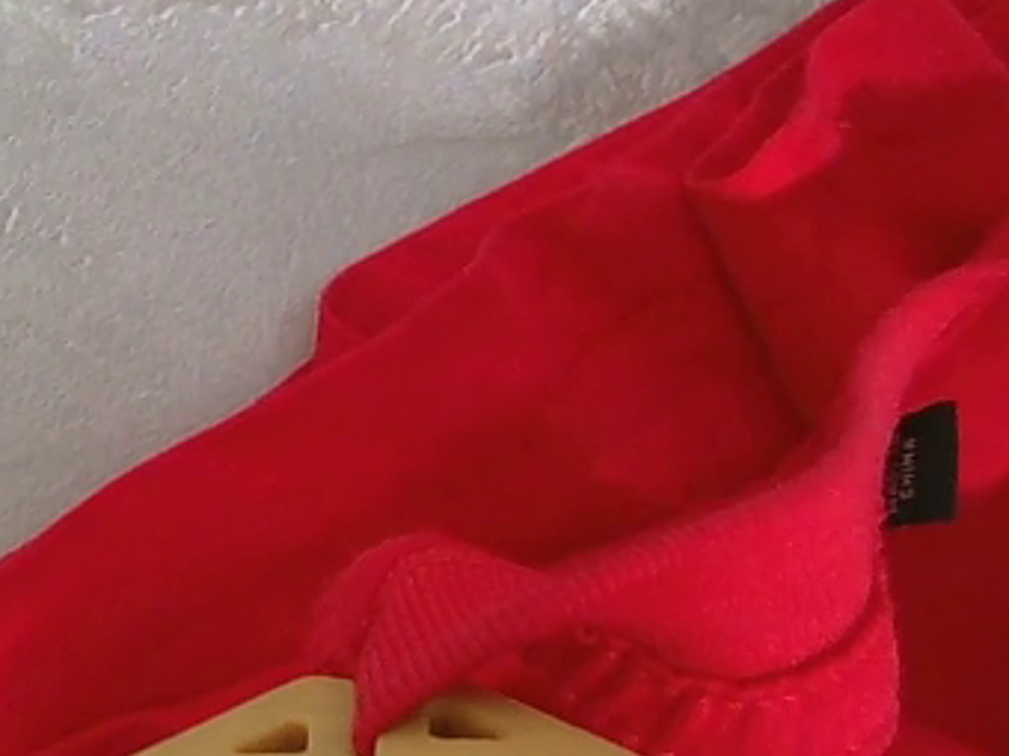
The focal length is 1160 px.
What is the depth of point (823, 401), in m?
0.151
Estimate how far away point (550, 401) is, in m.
0.146
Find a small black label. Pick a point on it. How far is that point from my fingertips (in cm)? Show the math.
Where the fingertips would meet: pixel (363, 725), depth: about 9.4 cm
Small black label: pixel (921, 458), depth: about 13.2 cm
Forward = object depth - fingertip depth = 13.2 - 9.4 = 3.8 cm
Right of the fingertips: about 6.4 cm
Down from the fingertips: about -1.7 cm
Straight-line distance = sqrt(forward^2 + right^2 + down^2) = sqrt(3.8^2 + 6.4^2 + (-1.7)^2) = 7.6 cm
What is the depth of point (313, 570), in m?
0.136
